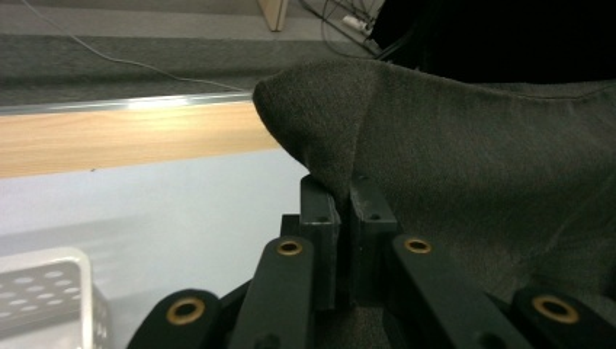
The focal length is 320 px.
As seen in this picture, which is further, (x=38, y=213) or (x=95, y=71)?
(x=95, y=71)

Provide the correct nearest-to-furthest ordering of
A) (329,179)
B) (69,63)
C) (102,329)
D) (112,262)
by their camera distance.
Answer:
(329,179), (102,329), (112,262), (69,63)

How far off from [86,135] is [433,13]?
132.0 centimetres

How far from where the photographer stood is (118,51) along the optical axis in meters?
1.319

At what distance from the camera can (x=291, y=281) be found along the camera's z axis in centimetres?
6.1

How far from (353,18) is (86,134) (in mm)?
1886

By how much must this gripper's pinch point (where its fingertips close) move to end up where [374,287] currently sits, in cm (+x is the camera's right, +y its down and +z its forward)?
(0.8, 2.2, -3.1)

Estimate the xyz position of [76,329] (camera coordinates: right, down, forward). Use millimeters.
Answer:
(-175, 117, 236)

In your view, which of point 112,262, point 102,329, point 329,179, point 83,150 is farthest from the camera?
point 83,150

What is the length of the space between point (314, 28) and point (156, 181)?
1703mm

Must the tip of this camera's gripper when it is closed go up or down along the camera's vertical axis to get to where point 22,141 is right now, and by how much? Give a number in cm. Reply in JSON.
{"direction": "up", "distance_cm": 4.2}

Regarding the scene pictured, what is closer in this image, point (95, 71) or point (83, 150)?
point (83, 150)

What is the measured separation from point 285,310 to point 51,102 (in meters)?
1.426

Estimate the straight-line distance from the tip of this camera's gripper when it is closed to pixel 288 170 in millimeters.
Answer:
259

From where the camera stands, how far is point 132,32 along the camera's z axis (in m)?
1.395

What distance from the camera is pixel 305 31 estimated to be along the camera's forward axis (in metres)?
1.756

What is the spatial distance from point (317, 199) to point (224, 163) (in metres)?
0.279

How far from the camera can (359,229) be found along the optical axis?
0.080 m

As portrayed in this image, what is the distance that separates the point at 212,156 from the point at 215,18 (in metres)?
1.528

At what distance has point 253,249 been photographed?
308 mm

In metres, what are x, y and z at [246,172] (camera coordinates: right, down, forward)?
(-0.069, -0.003, 0.354)

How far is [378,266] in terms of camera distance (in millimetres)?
81

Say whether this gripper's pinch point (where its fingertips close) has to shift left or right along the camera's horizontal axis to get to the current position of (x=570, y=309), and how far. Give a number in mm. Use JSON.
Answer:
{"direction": "right", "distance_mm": 36}

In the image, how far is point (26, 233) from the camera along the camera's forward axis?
0.265 meters

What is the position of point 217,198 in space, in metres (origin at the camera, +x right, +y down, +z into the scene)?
(-0.094, 0.024, 0.327)

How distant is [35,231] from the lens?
267mm
